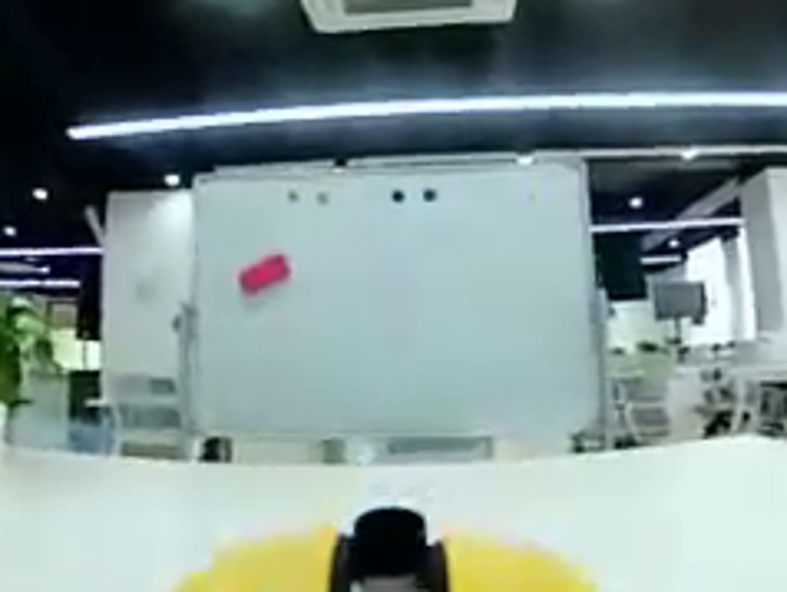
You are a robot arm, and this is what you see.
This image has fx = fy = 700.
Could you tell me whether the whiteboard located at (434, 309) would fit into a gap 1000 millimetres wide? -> Yes.
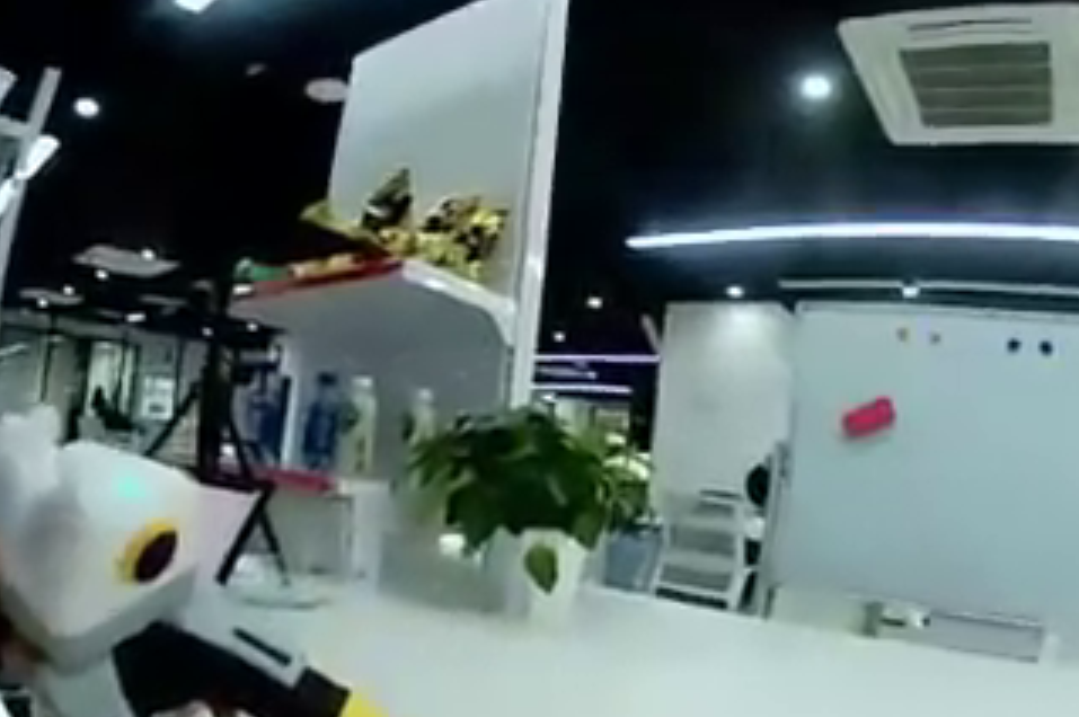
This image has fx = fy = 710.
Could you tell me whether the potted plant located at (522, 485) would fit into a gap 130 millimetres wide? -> No.
